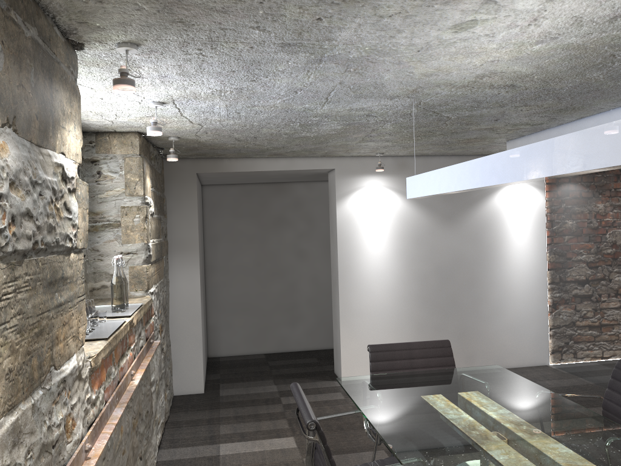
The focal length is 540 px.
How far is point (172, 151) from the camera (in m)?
3.710
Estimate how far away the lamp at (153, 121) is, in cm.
272.0
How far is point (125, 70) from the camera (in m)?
1.823
